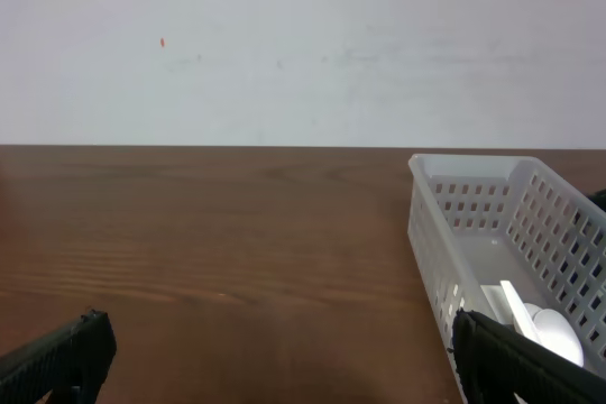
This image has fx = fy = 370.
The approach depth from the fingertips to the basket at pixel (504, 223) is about 266 millimeters.
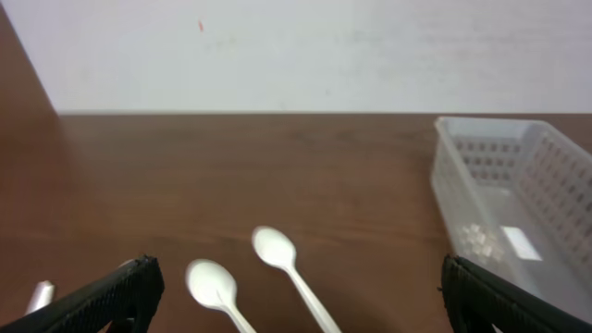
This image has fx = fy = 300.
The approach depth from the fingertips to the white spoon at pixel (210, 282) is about 132 millimeters.
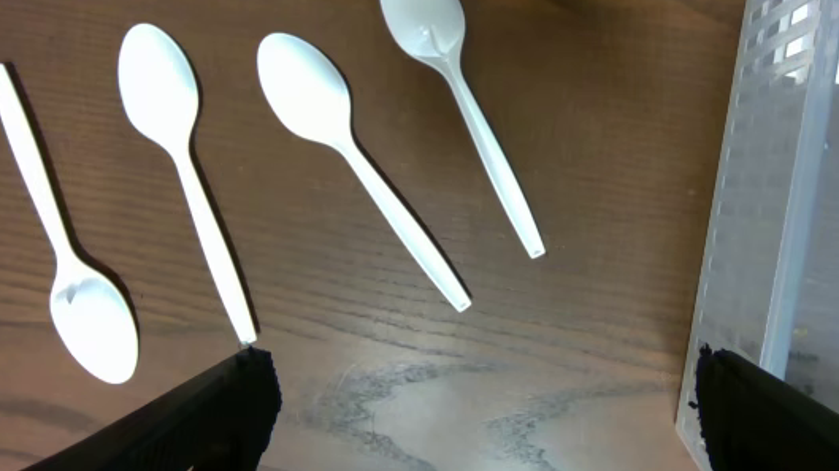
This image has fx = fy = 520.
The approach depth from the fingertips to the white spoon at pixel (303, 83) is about 184 millimeters.
